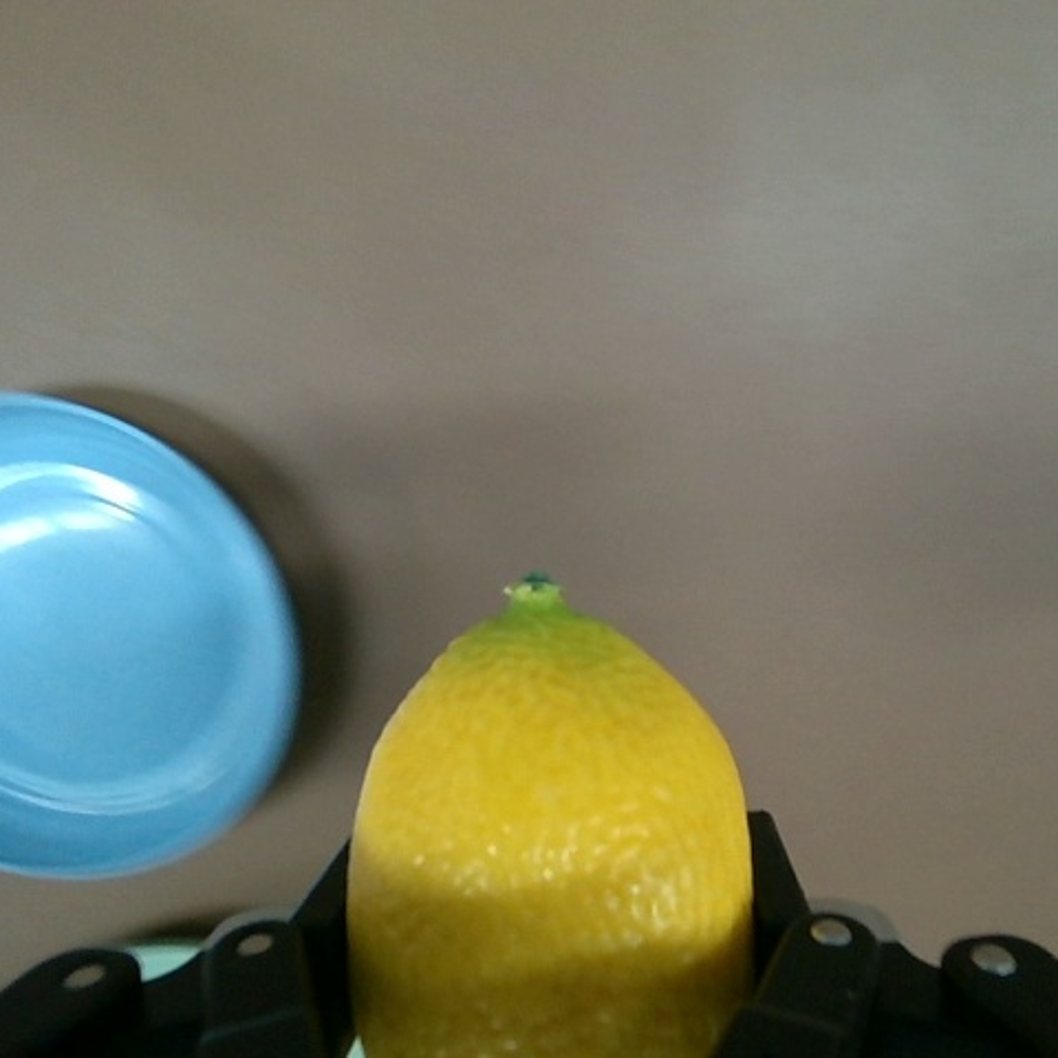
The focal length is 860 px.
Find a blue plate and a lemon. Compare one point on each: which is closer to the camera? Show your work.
Blue plate: pixel (106, 666), depth ≈ 35.2 cm
Lemon: pixel (547, 902), depth ≈ 10.7 cm
Depths: 10.7 < 35.2
Closer: lemon
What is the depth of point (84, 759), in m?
0.360
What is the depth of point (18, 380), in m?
0.336
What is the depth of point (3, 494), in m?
0.337
